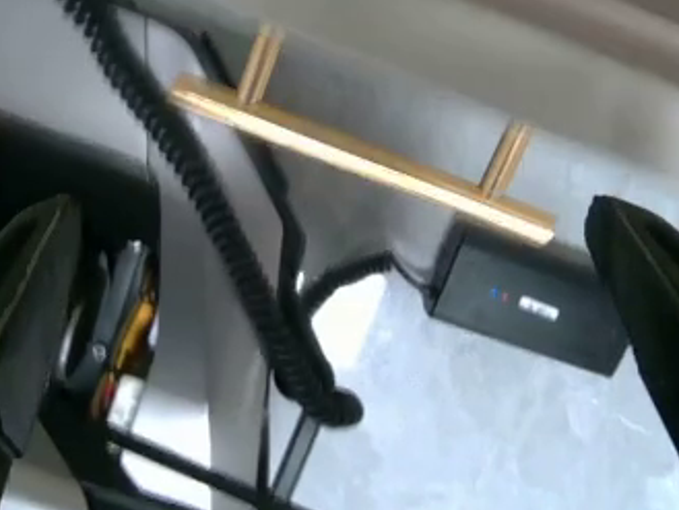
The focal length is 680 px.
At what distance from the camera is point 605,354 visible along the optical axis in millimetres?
762

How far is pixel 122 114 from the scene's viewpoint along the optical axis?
1.501 ft

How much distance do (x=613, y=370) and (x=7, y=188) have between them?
0.647 metres

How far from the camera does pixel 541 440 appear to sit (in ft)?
2.790

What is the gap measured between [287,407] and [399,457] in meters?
0.345

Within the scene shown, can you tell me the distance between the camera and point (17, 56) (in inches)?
17.54

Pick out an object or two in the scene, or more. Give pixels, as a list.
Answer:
- gold handle (366, 164)

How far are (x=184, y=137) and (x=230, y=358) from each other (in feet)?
0.610

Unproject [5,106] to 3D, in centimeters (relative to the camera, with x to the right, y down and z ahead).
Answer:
(-23.9, -10.6, 46.0)

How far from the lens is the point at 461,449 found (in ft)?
2.833

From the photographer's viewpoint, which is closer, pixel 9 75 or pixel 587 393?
pixel 9 75

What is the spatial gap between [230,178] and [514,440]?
558mm

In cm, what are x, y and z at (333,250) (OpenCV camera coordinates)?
(-0.9, -0.5, 74.4)

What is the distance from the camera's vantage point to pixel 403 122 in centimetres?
70.3

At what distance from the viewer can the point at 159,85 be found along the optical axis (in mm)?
429

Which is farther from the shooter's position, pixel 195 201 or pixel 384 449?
pixel 384 449

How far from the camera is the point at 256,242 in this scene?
49.7cm
